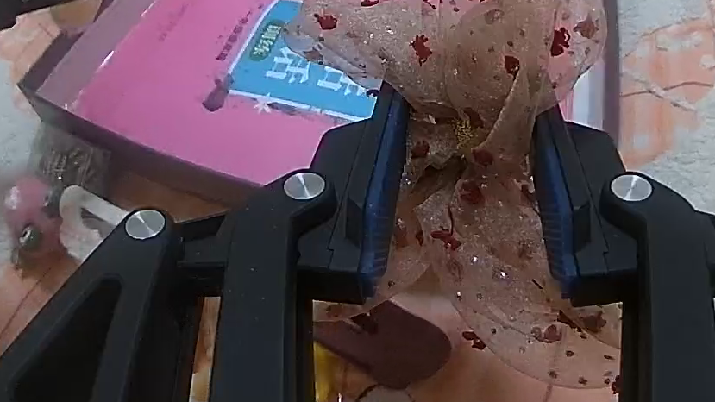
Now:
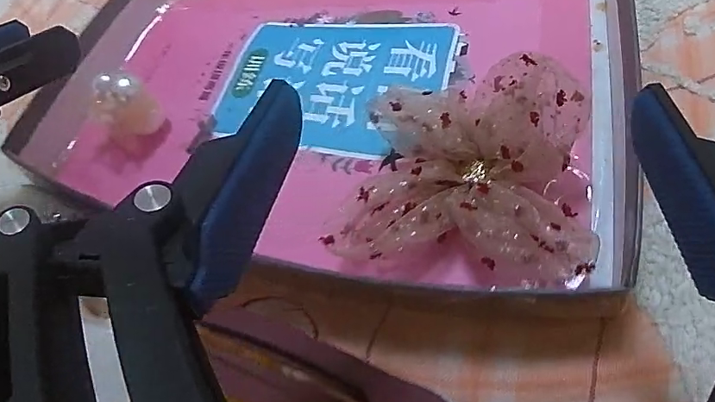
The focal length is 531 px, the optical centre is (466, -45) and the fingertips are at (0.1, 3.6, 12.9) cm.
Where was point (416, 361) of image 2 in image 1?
[413, 298]
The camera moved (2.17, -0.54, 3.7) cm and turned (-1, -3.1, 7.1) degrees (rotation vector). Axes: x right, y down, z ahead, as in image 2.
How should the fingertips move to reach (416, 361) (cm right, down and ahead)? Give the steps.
Match in image 1: (413, 298)
Lens distortion: too large to triangulate
Depth ≈ 14.0 cm
Right of the camera ≈ -1.7 cm
Down from the camera ≈ 13.7 cm
From the fingertips = (right, down, depth) - fingertips = (-1.7, 13.7, 14.0) - (0.1, 3.6, 12.9) = (-1.8, 10.1, 1.1) cm
If I closed now, would that point be between the fingertips? no
